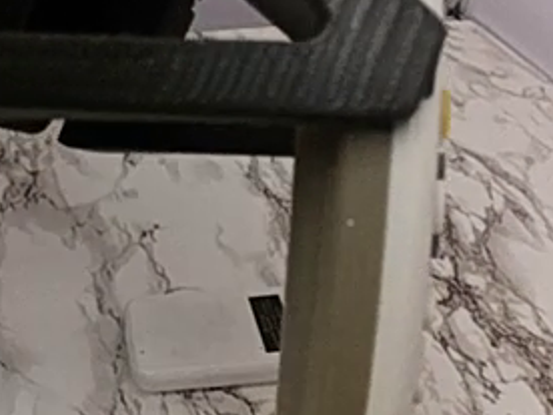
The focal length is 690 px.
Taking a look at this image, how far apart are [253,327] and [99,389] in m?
0.083

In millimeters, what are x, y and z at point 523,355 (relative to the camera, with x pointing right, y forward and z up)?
(149, 392, -88)

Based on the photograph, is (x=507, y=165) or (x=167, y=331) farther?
(x=507, y=165)

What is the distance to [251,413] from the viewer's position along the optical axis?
32.9 centimetres

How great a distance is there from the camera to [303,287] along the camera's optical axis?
0.103 m

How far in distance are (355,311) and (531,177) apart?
1.620ft

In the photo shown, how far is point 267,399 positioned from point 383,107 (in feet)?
0.896

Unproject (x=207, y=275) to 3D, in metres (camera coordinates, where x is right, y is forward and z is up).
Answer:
(-0.039, 0.395, -0.039)

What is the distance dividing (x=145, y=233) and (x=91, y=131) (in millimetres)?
260

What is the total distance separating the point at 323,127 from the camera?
98 millimetres

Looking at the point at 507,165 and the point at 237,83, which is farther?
the point at 507,165

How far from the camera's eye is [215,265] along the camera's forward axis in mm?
402

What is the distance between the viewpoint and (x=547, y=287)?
1.451ft

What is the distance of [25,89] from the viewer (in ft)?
0.273

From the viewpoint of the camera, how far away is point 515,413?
14.05 inches

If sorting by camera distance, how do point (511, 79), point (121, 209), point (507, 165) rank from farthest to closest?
point (511, 79), point (507, 165), point (121, 209)

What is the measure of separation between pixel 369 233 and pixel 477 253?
0.384 meters

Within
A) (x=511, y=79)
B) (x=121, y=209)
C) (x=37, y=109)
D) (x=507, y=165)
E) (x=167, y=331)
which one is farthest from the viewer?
(x=511, y=79)

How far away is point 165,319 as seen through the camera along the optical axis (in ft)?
1.119

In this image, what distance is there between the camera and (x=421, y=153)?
9.3cm

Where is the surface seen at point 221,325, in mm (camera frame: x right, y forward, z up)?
(-27, 345, -60)

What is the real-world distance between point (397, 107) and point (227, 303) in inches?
11.01

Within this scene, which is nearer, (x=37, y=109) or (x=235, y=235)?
(x=37, y=109)
